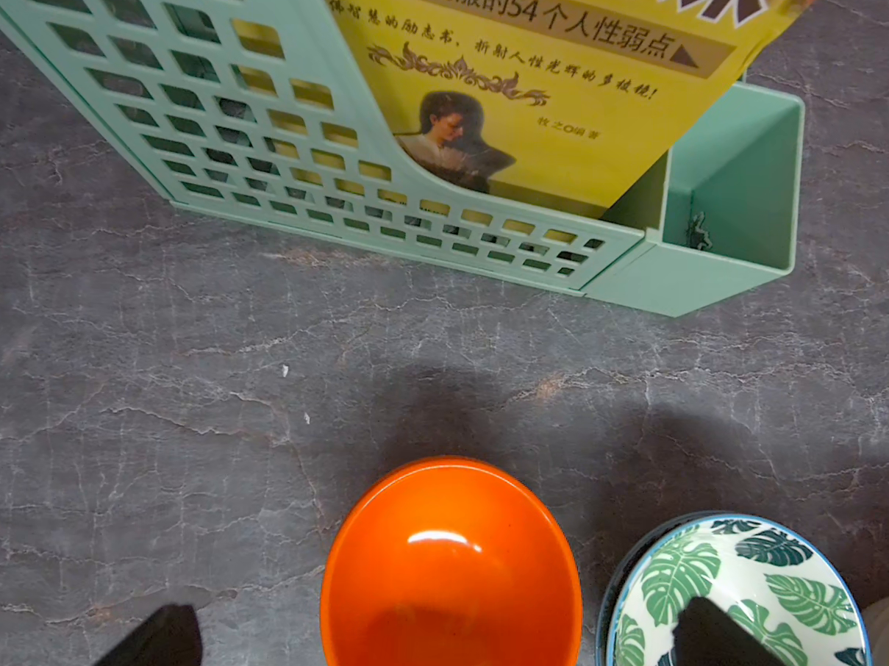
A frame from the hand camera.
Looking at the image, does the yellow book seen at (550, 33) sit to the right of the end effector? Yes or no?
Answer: yes
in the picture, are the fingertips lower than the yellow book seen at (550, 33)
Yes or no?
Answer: Yes.
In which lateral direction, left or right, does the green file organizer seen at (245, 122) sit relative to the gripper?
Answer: Hmm, left.
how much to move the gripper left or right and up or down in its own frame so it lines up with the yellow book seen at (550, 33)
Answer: The in-plane displacement from the gripper axis to the yellow book seen at (550, 33) amounts to 3.4 cm to the right and 9.9 cm up.
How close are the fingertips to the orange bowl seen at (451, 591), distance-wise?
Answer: That's about 17.0 cm.
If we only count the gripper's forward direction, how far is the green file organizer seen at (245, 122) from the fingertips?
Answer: Roughly 15.3 cm ahead of the tips.
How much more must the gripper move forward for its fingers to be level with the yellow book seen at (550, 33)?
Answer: Approximately 10.9 cm.
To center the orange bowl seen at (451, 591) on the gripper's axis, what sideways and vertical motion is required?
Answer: The alignment correction needed for the orange bowl seen at (451, 591) in the end effector's frame is 0.9 cm to the right and 13.0 cm down.
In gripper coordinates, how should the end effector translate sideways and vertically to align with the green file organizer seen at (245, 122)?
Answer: You'd move 7.6 cm to the left and 7.3 cm up.
